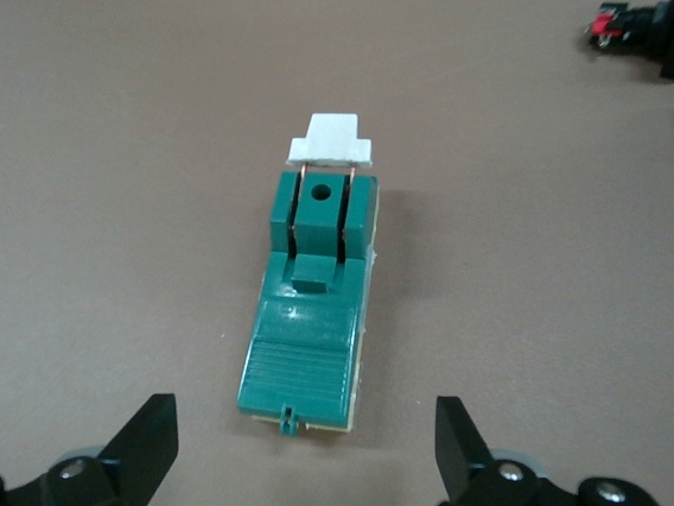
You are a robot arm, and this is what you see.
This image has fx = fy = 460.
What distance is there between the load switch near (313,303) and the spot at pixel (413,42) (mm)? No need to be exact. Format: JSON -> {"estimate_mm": 214}
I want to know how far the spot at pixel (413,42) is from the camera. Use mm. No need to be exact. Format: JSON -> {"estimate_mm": 313}
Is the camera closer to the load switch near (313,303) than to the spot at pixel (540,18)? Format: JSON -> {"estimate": true}
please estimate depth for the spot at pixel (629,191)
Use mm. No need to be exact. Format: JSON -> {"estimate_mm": 243}
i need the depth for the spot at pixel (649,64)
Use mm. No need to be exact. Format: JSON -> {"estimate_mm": 286}
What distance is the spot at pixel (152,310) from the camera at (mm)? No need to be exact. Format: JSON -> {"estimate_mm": 232}
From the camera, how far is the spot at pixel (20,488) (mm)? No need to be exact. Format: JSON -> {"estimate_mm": 107}
